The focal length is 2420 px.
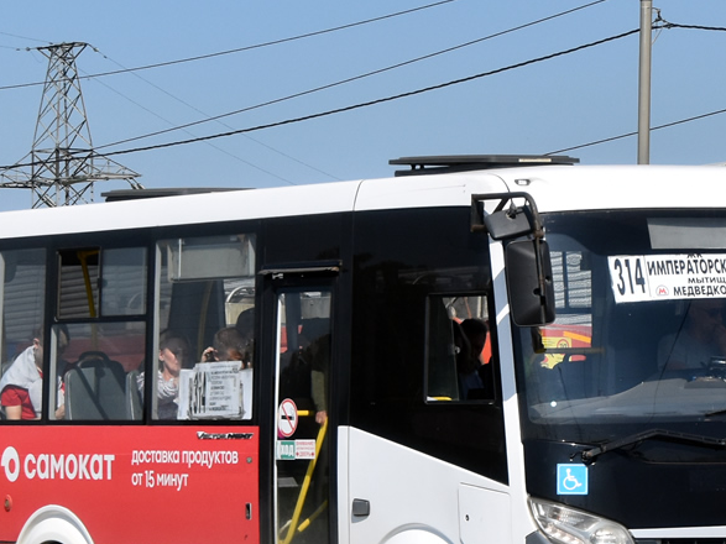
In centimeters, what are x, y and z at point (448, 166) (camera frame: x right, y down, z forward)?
(45, -56, 1285)

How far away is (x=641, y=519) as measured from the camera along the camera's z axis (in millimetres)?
11471

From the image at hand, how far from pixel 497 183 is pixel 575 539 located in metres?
1.84

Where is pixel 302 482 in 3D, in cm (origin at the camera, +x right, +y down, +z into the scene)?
(-32, 112, 1294)

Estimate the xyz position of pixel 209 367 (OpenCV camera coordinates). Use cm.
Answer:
(-86, 54, 1367)

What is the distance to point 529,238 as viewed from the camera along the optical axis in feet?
38.0

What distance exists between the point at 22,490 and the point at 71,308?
120 centimetres

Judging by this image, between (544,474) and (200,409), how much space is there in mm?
2806

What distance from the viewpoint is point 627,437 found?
11508mm

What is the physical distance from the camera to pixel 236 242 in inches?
537

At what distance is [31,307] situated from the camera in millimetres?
15151

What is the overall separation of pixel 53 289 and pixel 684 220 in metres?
4.55

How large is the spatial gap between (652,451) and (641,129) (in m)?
14.7

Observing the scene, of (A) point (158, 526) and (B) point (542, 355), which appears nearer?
(B) point (542, 355)

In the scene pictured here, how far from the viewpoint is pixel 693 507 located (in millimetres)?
11546

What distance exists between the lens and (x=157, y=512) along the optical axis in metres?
13.9

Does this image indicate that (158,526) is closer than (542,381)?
No

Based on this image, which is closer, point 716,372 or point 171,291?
point 716,372

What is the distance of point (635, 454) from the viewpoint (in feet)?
37.7

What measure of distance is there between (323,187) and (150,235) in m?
1.49

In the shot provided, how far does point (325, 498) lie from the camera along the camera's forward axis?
12.8 m
